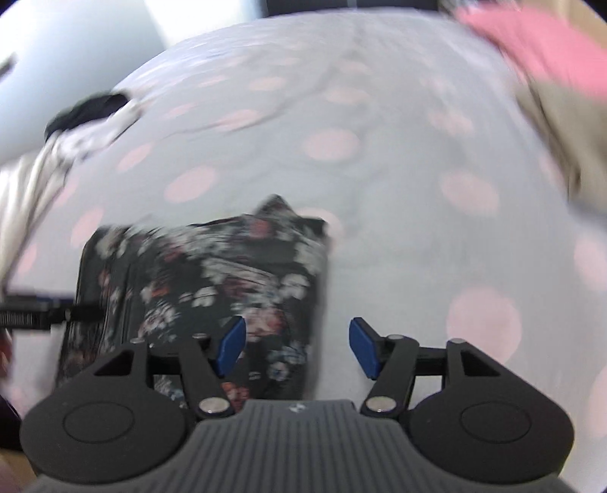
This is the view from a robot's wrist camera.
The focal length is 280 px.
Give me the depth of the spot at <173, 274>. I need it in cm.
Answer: 19.7 cm
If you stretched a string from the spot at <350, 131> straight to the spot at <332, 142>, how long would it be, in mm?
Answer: 34 mm
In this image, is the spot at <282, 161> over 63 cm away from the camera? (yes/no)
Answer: no
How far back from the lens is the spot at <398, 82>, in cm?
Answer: 41.0 cm
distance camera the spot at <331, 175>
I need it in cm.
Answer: 29.2 cm
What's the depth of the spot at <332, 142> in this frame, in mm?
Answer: 326 mm
